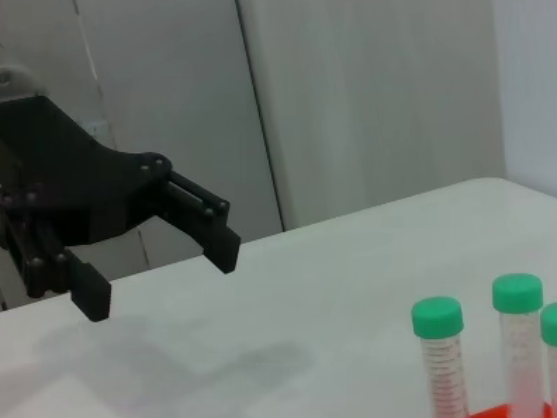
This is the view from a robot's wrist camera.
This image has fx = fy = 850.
Let me check the distance from pixel (218, 107) to pixel (7, 301). Use feet.
About 2.6 feet.
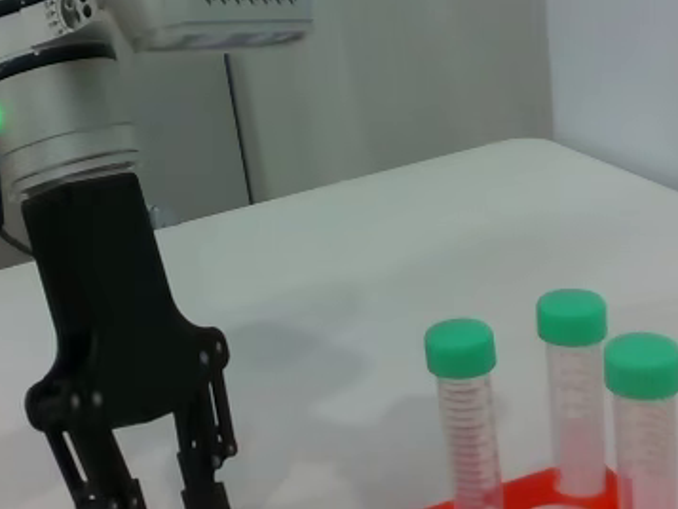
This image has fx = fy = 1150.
Let me check the distance from pixel (479, 42) to pixel (78, 414). Use feet.
About 3.4 feet.
